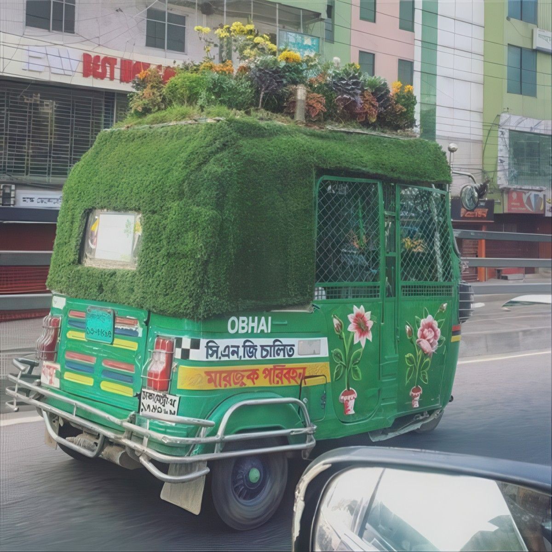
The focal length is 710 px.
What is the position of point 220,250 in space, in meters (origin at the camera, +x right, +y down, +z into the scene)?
(-0.32, -0.15, 4.01)

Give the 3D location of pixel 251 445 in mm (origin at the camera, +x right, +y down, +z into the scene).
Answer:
(-143, 986, 4121)

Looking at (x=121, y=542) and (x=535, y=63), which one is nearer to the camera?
(x=121, y=542)

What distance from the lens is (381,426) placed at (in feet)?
16.4

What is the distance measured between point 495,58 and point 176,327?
1763 cm

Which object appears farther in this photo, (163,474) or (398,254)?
(398,254)

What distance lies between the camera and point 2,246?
15258 millimetres

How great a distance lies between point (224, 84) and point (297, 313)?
166 cm

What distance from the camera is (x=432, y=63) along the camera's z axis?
56.8 feet

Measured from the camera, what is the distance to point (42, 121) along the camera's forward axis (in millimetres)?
17281

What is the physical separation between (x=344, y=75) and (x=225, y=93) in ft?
3.42

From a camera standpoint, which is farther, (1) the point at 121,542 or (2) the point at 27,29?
(2) the point at 27,29

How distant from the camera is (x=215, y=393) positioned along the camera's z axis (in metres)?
3.96

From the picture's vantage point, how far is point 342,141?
15.9 ft

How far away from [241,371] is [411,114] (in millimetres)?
2635

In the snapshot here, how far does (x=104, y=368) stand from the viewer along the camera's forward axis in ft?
14.4

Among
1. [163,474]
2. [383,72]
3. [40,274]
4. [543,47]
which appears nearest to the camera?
[163,474]

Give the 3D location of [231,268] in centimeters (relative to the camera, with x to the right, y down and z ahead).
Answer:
(-26, -4, 405)

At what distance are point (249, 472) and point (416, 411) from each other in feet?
5.62

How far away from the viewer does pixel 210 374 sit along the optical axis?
12.9 ft

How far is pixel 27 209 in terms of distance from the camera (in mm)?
16141

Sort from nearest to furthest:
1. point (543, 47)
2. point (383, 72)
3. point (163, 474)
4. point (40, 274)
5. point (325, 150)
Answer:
1. point (163, 474)
2. point (325, 150)
3. point (40, 274)
4. point (383, 72)
5. point (543, 47)

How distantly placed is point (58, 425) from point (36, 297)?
3.43 meters
